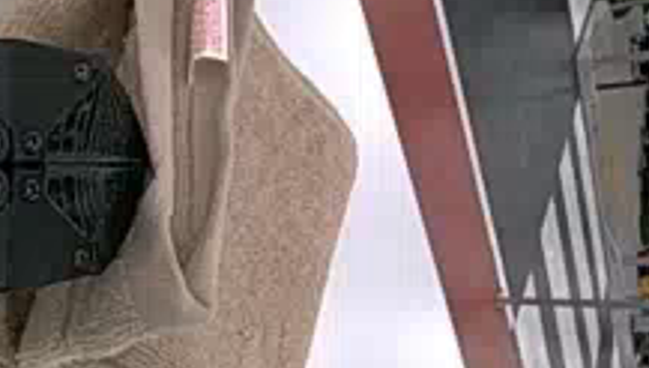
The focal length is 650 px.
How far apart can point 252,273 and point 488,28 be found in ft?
11.719

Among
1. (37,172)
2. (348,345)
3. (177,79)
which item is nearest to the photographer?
(37,172)

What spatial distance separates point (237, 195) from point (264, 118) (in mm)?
44

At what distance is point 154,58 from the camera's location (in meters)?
0.230

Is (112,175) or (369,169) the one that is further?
(369,169)

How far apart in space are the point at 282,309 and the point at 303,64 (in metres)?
0.156

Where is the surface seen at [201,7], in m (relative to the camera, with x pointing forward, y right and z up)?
(0.247, -0.046, 0.067)

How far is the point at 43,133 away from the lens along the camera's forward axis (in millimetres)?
177

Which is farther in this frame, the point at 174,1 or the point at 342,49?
the point at 342,49

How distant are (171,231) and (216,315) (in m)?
0.071

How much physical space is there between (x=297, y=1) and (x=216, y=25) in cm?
15.9

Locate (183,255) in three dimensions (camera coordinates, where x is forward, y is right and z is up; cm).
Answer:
(22.7, -4.8, -2.5)

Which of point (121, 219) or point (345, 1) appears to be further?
point (345, 1)

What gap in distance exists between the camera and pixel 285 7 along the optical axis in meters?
0.383

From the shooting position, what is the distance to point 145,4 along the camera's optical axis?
0.778 ft

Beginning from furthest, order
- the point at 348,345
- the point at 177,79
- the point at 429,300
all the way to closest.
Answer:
the point at 429,300 → the point at 348,345 → the point at 177,79

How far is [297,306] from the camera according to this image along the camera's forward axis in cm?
33.2

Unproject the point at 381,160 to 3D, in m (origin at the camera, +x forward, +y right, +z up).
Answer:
(0.484, 0.043, 0.018)

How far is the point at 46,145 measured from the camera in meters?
0.178

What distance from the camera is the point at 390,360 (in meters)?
0.481

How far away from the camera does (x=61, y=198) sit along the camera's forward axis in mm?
184

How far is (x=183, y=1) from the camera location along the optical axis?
0.249 m

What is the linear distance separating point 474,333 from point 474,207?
595mm
